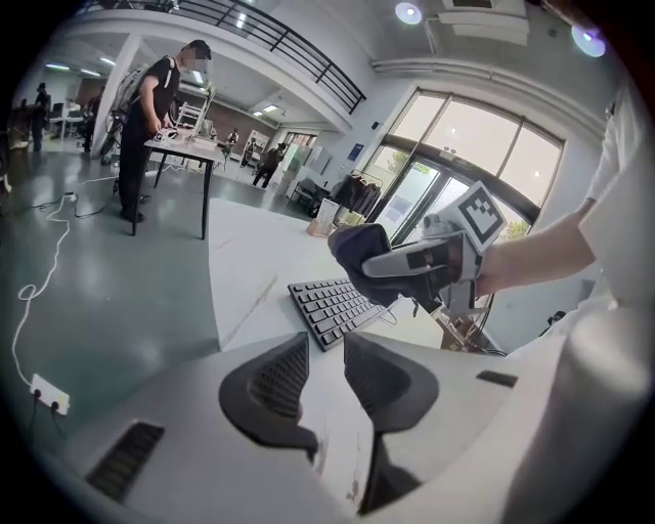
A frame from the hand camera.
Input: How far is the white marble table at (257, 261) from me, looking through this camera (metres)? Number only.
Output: 0.301
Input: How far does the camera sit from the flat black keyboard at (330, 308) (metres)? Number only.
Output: 0.275
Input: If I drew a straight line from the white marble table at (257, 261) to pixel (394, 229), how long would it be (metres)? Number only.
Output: 3.144
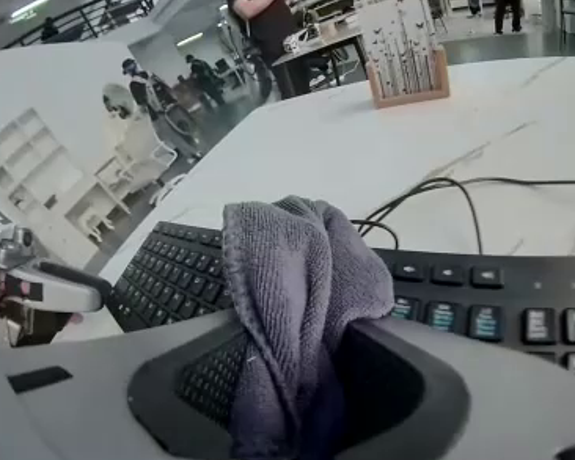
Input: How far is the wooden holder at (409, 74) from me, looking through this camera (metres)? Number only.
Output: 0.235
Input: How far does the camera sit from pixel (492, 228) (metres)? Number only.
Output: 0.120
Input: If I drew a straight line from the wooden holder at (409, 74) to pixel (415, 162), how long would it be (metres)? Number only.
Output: 0.148
